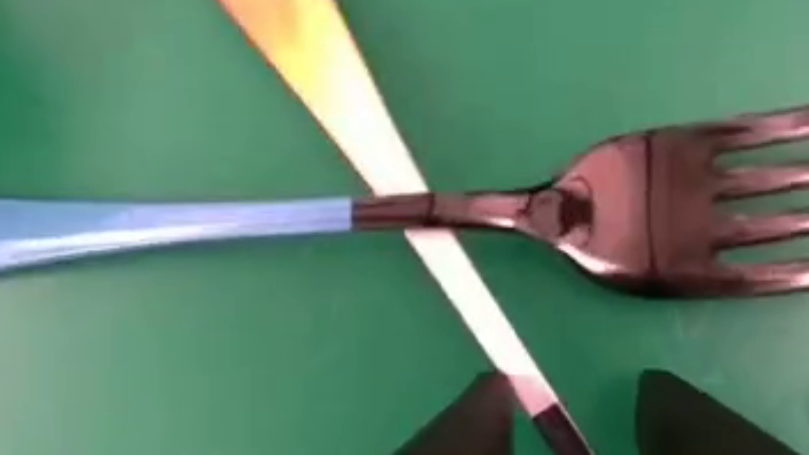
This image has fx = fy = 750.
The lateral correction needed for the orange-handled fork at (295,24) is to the left.
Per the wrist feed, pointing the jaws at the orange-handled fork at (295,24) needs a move up.
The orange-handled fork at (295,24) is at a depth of 11 cm.
